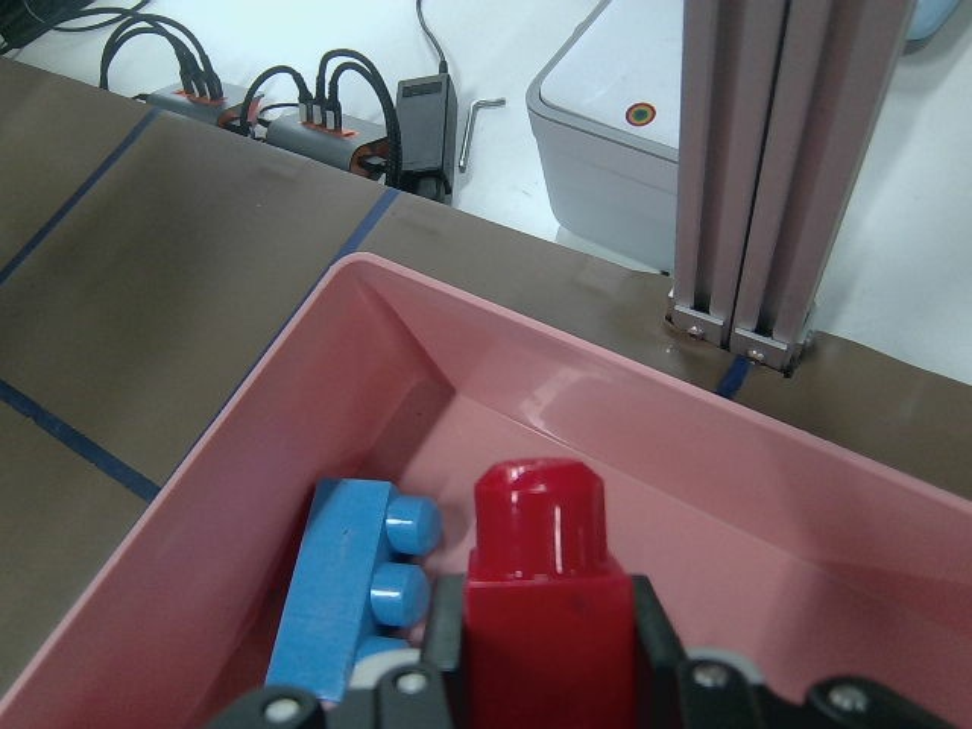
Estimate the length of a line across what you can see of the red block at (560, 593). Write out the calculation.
True span ≈ 3.1 cm
Edge pixels: (465, 593), (631, 593)
Span in pixels = 631 - 465 = 166 px
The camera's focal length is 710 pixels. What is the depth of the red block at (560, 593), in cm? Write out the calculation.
Depth = focal length · true span / span in pixels = 710 · 3.1 / 166 = 13.3 cm
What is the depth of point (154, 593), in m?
0.287
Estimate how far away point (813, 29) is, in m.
0.198
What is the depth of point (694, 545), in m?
0.323
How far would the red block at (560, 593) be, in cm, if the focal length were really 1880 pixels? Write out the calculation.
Depth = focal length · true span / span in pixels = 1880 · 3.1 / 166 = 35.1 cm
